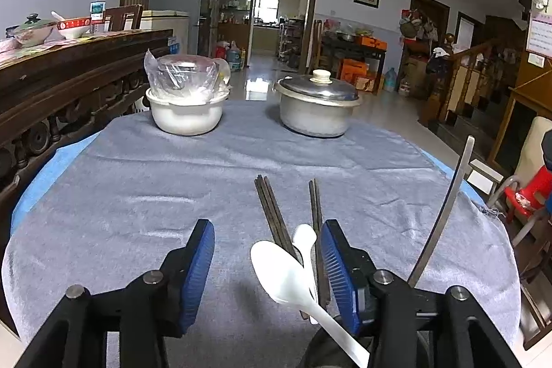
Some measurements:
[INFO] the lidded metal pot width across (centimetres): 19.3
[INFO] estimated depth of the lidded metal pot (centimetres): 57.6
